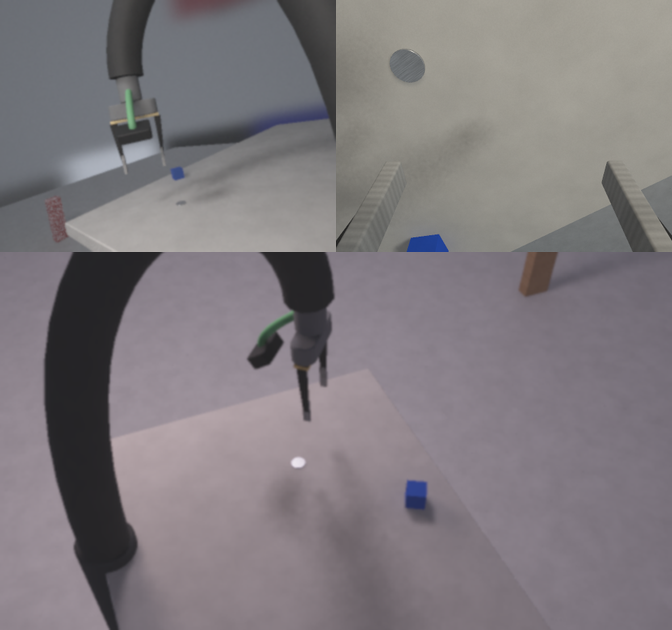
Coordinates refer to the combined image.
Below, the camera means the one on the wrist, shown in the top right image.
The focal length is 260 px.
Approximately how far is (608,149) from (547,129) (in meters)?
0.055

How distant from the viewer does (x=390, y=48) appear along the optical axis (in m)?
0.165

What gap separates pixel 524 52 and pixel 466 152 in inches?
3.67

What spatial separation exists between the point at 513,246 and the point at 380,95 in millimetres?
211

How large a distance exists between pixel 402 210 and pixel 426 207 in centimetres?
2.4

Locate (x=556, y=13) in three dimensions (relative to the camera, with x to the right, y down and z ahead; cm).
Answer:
(3.1, -6.6, 15.6)

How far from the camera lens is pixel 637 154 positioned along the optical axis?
0.714ft

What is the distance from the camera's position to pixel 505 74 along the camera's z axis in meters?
0.177

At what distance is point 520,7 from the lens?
153mm

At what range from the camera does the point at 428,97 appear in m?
0.185

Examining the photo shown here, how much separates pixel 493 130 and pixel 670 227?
162.1 cm

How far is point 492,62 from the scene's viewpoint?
172 mm

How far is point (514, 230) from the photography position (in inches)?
10.78

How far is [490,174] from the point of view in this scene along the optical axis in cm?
22.8

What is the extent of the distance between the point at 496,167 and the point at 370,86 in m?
0.115

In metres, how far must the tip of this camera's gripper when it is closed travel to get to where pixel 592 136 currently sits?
0.123

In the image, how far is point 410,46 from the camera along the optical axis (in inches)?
6.49

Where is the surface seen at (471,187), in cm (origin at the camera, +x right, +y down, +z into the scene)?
(-3.0, 5.6, 23.8)

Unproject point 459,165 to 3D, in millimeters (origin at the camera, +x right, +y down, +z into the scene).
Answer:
(-38, 33, 222)
